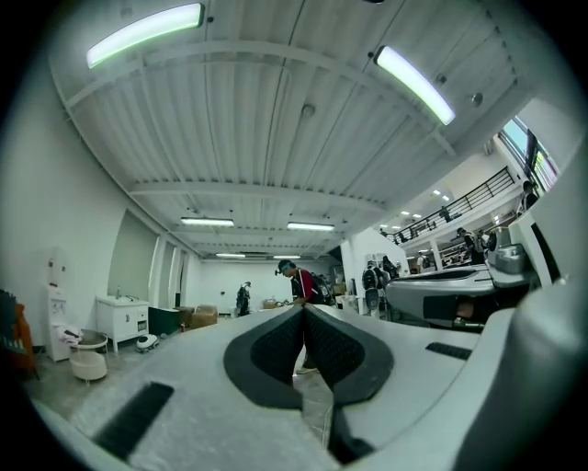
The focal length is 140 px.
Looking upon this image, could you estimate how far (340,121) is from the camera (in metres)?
1.354

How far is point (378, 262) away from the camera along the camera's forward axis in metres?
4.848

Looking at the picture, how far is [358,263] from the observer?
4.090m

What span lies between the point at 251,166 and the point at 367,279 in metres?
3.139

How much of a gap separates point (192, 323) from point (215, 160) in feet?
13.453

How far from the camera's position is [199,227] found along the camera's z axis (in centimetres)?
348.6

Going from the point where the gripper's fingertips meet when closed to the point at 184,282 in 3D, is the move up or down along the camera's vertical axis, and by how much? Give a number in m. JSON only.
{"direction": "down", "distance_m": 1.695}

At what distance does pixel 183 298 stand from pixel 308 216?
5.288 metres

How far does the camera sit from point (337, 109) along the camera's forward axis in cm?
121.3

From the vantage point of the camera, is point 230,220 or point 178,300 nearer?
point 230,220

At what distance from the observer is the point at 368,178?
2.315 meters

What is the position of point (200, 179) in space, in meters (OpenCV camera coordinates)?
(-1.643, -0.943, 1.975)

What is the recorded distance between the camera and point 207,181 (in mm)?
2037

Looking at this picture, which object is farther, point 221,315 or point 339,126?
point 221,315

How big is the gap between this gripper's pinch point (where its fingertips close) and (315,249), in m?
5.606

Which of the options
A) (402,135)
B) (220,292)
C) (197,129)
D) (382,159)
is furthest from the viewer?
(220,292)

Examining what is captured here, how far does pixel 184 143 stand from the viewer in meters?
1.327

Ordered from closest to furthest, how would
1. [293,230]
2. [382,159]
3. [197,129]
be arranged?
[197,129] < [382,159] < [293,230]

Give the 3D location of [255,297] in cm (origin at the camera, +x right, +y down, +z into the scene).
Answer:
(-170.2, 249.5, 520.2)

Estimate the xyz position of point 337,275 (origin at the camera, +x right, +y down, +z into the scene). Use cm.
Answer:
(153.2, 154.9, 518.6)

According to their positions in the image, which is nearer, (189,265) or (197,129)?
(197,129)

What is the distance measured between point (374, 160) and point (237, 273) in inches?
225.70

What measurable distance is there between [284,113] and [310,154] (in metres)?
0.677

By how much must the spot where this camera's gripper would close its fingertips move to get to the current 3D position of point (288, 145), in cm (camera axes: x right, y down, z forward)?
(-14.3, -124.7, 154.6)

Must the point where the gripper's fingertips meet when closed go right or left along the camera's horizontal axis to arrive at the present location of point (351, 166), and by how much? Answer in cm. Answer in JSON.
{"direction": "right", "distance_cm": 84.9}

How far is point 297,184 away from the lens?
94.29 inches

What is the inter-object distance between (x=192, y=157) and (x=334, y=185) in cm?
238.7
